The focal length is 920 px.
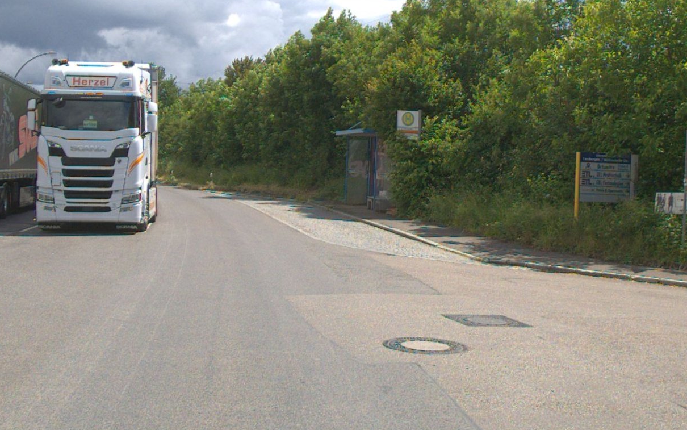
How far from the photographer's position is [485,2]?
33.8m

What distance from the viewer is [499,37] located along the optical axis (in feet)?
105

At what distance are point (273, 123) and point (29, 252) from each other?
127 ft

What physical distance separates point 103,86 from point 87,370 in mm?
15048

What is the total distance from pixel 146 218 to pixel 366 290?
1100 centimetres

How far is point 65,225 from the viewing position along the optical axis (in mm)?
21360

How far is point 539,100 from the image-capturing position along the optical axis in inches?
980

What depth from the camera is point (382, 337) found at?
29.0 ft

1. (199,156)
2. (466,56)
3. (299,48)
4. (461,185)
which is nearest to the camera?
(461,185)

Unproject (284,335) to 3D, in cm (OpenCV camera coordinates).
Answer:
(-57, 109, 880)

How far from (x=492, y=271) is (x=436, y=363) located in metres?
8.79

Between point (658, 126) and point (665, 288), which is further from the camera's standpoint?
point (658, 126)

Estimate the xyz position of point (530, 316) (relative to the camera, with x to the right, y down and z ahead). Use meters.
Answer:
(2.17, 1.11, 10.75)

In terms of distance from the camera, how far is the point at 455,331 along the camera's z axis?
937cm

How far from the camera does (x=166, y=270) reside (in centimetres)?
1419

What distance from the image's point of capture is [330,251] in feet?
59.8

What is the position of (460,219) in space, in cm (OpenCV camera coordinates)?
(338, 13, 2678)

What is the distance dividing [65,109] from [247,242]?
636 cm

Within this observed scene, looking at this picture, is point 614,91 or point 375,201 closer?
point 614,91

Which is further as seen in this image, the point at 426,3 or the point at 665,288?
the point at 426,3

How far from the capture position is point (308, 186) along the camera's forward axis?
1954 inches

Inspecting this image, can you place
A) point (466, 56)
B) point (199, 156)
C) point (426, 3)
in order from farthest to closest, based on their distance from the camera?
point (199, 156) → point (426, 3) → point (466, 56)

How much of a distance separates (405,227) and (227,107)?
4033cm
